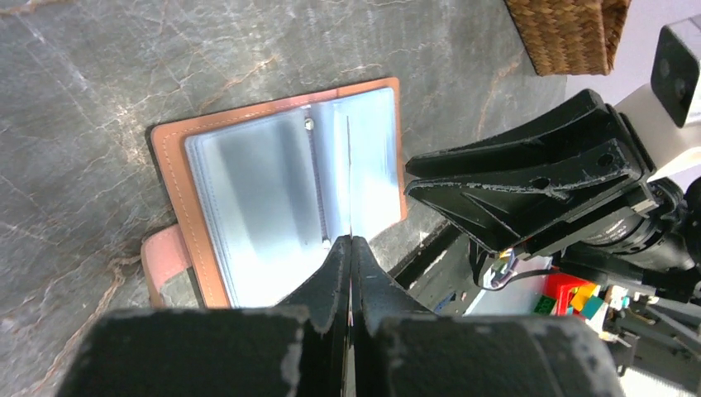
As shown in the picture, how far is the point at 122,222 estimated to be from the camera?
13.7cm

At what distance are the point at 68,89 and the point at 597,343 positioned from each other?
15.3 cm

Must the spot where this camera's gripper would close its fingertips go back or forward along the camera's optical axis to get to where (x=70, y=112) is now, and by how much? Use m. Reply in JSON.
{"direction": "back", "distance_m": 0.031}

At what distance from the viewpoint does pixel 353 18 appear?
20.5 centimetres

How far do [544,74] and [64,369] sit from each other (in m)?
0.524

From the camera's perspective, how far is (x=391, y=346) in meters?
0.033

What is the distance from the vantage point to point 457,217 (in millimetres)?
247

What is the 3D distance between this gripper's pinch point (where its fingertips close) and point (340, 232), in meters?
0.079

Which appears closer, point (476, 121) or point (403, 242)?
point (403, 242)

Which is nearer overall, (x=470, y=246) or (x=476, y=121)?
(x=476, y=121)

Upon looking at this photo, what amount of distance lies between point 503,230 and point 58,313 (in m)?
0.240

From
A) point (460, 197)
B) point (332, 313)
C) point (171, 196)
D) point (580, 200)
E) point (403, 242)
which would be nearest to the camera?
point (332, 313)

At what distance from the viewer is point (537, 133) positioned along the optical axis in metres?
0.224

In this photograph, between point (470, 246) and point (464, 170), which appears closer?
point (464, 170)

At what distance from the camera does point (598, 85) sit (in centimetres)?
58.7

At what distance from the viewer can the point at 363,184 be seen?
0.232 meters

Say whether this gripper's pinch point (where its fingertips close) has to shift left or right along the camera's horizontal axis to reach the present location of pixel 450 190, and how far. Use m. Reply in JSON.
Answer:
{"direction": "right", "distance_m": 0.062}

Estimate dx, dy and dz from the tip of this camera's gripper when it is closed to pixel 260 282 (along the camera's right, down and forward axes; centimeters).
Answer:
(-4.7, 2.4, 3.6)

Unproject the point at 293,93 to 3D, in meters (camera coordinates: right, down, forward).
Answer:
(-0.032, -0.055, 0.185)

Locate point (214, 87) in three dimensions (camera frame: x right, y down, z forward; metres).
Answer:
(-0.061, -0.049, 0.153)

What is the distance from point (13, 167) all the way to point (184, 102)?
0.059m

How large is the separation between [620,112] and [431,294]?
22.1 centimetres

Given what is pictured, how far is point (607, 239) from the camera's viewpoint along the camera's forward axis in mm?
231

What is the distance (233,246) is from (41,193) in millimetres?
73

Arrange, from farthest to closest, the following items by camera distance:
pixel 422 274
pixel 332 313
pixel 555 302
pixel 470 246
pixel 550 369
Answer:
pixel 555 302, pixel 470 246, pixel 422 274, pixel 332 313, pixel 550 369

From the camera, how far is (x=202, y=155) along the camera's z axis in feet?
0.485

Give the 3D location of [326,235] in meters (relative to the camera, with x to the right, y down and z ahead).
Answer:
(-0.018, 0.022, 0.221)
